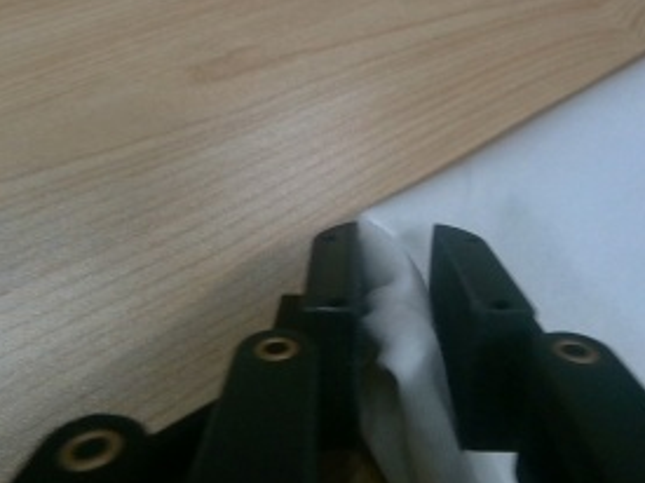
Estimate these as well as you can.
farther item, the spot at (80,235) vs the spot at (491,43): the spot at (491,43)
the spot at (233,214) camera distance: 11.5 cm
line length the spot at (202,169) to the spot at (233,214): 1.3 cm
